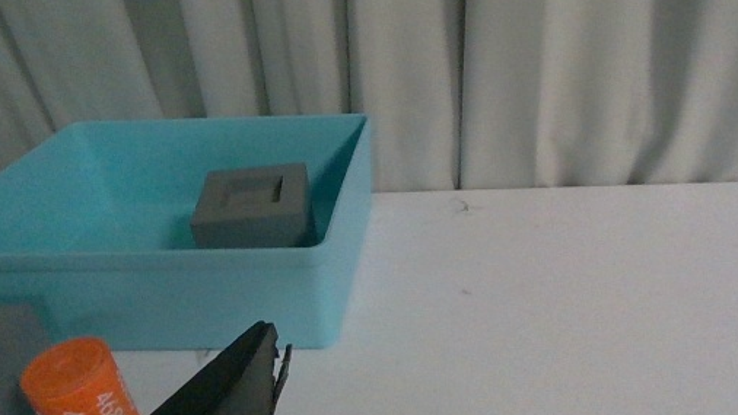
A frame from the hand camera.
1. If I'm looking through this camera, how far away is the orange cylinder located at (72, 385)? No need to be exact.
0.34 m
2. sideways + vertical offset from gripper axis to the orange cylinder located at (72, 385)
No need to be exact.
left: 0.22 m; down: 0.19 m
